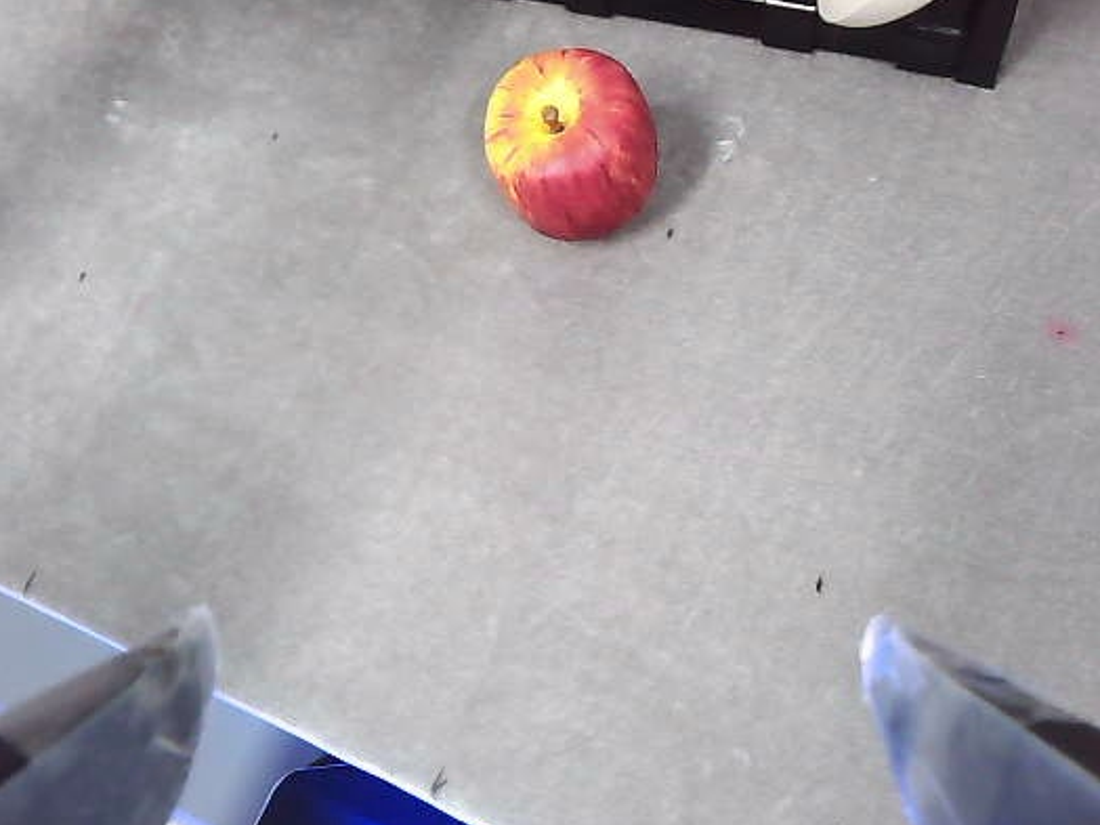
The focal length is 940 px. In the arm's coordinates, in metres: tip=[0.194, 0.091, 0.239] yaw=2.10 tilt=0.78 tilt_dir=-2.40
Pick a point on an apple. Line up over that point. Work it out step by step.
Apple: at (569, 133)
Where the gripper would land: (674, 772)
Gap right in the picture ≈ -0.025 m
Gap up in the picture ≈ 0.232 m
Picture right, in the arm's axes = (cos(yaw), sin(yaw)) = (cos(2.10), sin(2.10)) = (-0.505, 0.863)
Picture up, in the arm's axes = (-sin(yaw), cos(yaw)) = (-0.863, -0.505)
Move = gap right * picture right + gap up * picture up = -0.025 * (-0.505, 0.863) + 0.232 * (-0.863, -0.505) = (-0.188, -0.139) m
Target = tip + move = (0.194, 0.091) + (-0.188, -0.139) = (0.006, -0.048) m
Length of the move = sqrt((-0.188)^2 + (-0.139)^2) = 0.234 m
Lined up already (within 0.02 m)? 0.234 >= 0.02, so no
